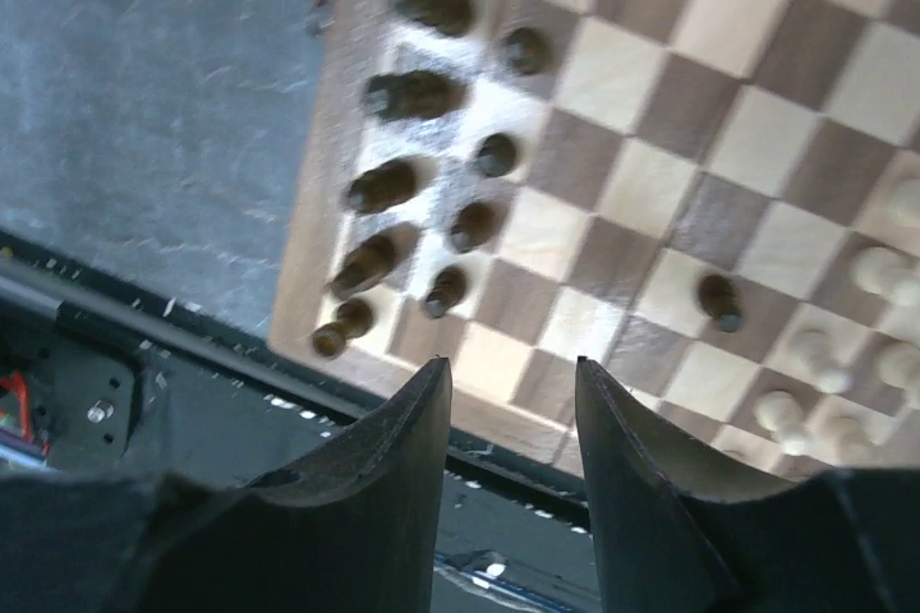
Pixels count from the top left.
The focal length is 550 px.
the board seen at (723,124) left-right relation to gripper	Right
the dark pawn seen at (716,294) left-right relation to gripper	Right
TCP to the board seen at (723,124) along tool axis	3.5 inches
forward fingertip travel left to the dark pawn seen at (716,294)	2.0 inches
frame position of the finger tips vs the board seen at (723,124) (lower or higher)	Lower
